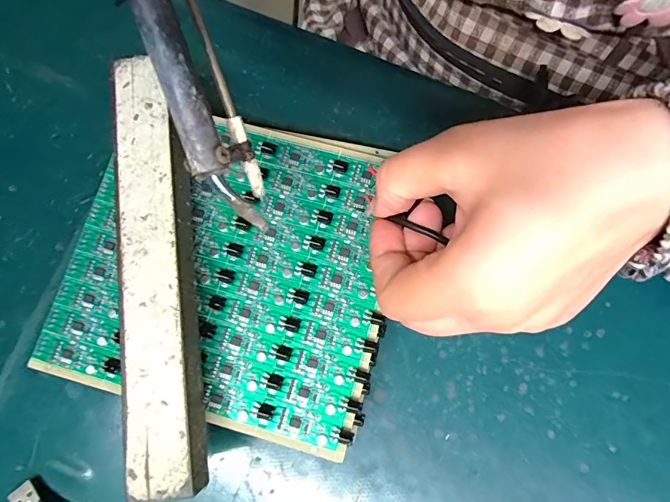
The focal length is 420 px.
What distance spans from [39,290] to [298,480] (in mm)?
172

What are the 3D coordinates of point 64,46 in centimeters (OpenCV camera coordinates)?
(-16.2, -12.3, 26.9)

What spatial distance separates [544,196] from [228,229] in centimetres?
14.5

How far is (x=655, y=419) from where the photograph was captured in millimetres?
197

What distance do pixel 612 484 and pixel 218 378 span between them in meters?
0.196

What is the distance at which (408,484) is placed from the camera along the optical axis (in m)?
0.206

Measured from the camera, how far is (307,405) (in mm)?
194

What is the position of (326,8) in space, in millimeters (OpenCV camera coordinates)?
(-6, -212, 373)

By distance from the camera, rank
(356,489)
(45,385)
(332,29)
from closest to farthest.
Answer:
(356,489)
(45,385)
(332,29)

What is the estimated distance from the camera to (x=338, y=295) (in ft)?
0.662

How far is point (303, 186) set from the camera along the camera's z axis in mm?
214

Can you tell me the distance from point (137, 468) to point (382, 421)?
0.109 metres

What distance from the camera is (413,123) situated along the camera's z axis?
0.237m

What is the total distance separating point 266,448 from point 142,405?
0.223ft

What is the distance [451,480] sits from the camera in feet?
0.670

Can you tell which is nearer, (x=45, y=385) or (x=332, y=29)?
(x=45, y=385)

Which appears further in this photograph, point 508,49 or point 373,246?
point 508,49

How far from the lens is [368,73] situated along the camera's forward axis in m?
0.249

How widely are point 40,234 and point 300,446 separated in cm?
18.6

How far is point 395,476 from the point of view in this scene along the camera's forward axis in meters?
0.208

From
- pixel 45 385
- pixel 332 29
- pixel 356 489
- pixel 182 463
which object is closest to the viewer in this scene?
pixel 182 463

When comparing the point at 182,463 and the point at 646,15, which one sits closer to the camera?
the point at 182,463

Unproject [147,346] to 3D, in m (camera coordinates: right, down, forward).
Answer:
(-0.078, 0.040, 0.184)
